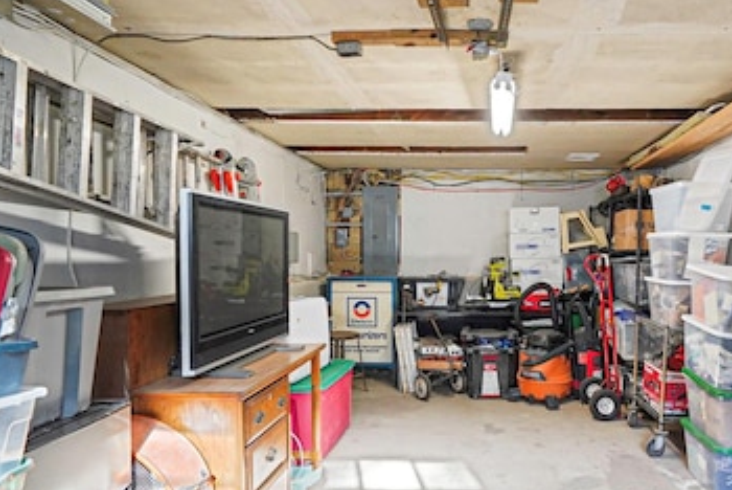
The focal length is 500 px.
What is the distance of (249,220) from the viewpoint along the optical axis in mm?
2699

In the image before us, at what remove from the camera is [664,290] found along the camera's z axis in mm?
3072

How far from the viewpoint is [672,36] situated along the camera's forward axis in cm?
198

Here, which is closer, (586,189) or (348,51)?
(348,51)

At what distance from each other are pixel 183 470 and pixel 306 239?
3362 millimetres

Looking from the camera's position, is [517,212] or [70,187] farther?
[517,212]

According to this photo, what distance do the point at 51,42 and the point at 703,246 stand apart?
11.7ft

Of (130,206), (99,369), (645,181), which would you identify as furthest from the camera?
(645,181)

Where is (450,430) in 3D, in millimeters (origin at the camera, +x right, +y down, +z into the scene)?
(673, 1393, 3614)

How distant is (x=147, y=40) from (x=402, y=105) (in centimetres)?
141

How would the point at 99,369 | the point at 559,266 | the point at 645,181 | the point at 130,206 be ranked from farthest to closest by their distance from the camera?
1. the point at 559,266
2. the point at 645,181
3. the point at 130,206
4. the point at 99,369

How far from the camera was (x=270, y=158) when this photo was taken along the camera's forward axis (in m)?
4.55

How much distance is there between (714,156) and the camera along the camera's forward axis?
2.99 meters

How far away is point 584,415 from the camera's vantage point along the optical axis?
3751 mm

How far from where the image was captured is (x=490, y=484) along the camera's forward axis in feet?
8.80

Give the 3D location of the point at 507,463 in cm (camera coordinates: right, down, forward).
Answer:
(91, 138, 293)

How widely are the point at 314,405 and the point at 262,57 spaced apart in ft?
6.37

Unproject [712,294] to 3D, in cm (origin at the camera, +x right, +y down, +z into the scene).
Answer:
(194, 27, 239)

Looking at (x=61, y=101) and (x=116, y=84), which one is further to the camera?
(x=116, y=84)

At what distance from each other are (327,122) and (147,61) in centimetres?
123

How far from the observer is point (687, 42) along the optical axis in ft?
6.63

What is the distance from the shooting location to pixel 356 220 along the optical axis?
581 cm

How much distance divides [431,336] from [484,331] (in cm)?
71
